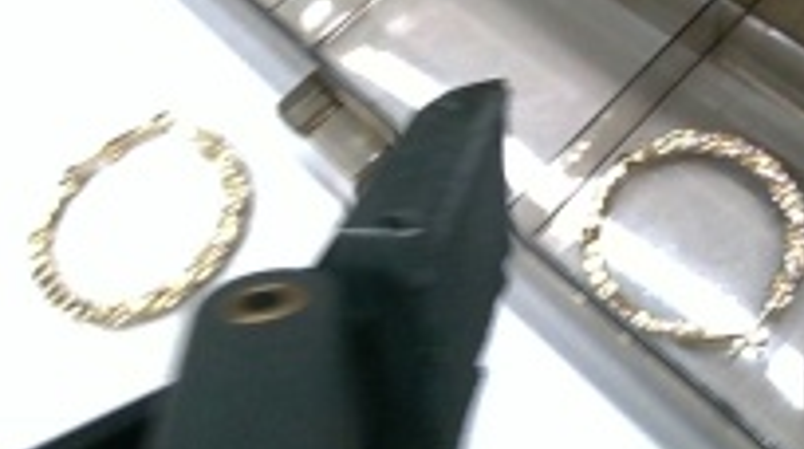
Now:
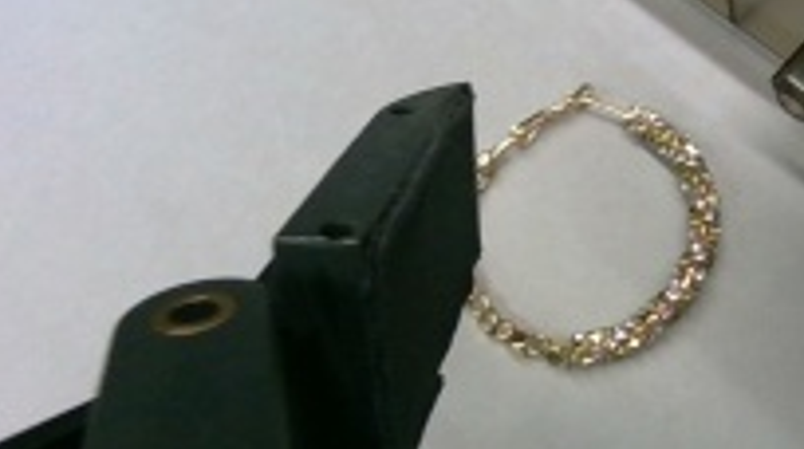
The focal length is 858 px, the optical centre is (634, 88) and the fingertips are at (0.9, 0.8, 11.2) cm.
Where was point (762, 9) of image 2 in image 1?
[291, 58]
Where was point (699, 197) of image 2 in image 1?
[233, 194]
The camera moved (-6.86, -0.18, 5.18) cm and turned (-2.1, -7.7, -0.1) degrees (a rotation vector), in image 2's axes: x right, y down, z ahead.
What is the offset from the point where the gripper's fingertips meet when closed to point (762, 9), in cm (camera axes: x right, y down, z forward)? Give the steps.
Match in image 1: (291, 58)
Lens distortion: small
Corrected for the turn = (291, 58) rotated by (2.1, 7.7, 0.1) degrees = (418, 28)
Parallax in x = 418 - 762 = -344 px
Pixels from centre = 418 - 634 = -216 px
Depth = (focal length · move right - pixels from centre · move ahead) / parallax = (858 · (-6.86) - (-216) · 5.18) / (-344) = (-5885.88 - (-1118.88)) / (-344) = -4767 / (-344) = 13.9 cm
Right of the camera = (x - centre x) · depth / focal length = (762 - 634) · 13.9 / 858 = 2.1 cm
Down from the camera = (y - centre y) · depth / focal length = (9 - 88) · 13.9 / 858 = -1.3 cm
Offset = (right, down, depth) - fingertips = (2.1, -1.3, 13.9) - (0.9, 0.8, 11.2) = (1.2, -2.1, 2.7) cm
Between the fingers? no
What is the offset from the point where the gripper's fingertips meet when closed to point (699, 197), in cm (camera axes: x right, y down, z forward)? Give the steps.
Match in image 1: (233, 194)
Lens distortion: small
Corrected for the turn = (233, 194) rotated by (2.1, 7.7, 0.1) degrees = (367, 157)
Parallax in x = 367 - 699 = -332 px
Pixels from centre = 367 - 634 = -267 px
Depth = (focal length · move right - pixels from centre · move ahead) / parallax = (858 · (-6.86) - (-267) · 5.18) / (-332) = (-5885.88 - (-1383.06)) / (-332) = -4502.82 / (-332) = 13.6 cm
Right of the camera = (x - centre x) · depth / focal length = (699 - 634) · 13.6 / 858 = 1.0 cm
Down from the camera = (y - centre y) · depth / focal length = (197 - 88) · 13.6 / 858 = 1.7 cm
Offset = (right, down, depth) - fingertips = (1.0, 1.7, 13.6) - (0.9, 0.8, 11.2) = (0.1, 0.9, 2.4) cm
Between the fingers? no
